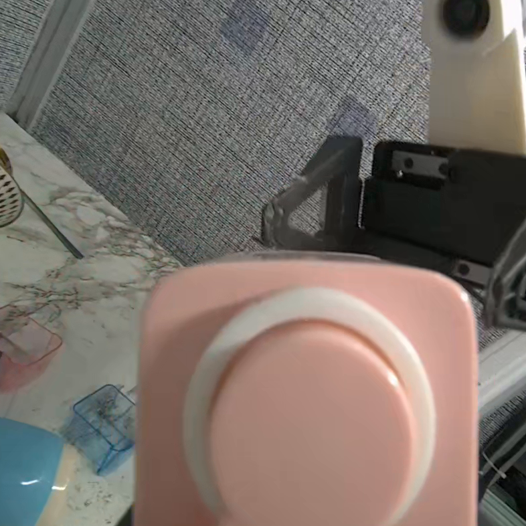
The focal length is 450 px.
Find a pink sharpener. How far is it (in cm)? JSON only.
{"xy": [308, 375], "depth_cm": 6.7}
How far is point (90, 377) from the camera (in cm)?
42.5
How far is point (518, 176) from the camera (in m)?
0.198
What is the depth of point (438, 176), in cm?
22.4
